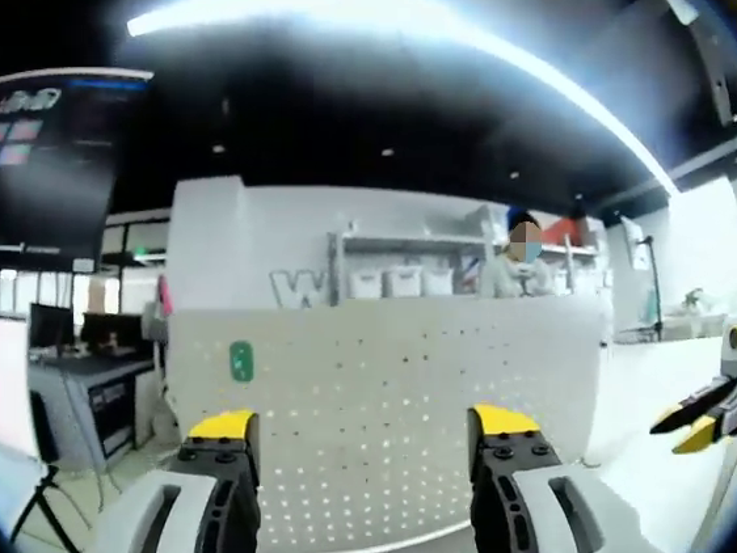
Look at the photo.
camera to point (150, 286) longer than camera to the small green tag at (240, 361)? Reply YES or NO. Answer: YES.
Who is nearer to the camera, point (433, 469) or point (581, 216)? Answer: Point (433, 469), it seems.
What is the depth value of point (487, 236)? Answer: It's roughly 8.6 feet from the lens.
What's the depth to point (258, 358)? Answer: Roughly 0.9 feet.
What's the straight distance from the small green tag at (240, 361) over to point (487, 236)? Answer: roughly 9.0 feet
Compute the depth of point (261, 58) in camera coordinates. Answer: About 4.5 feet from the camera.
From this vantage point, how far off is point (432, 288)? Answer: About 7.8 feet from the camera.
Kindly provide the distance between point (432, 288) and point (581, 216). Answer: They're about 12.6 feet apart.
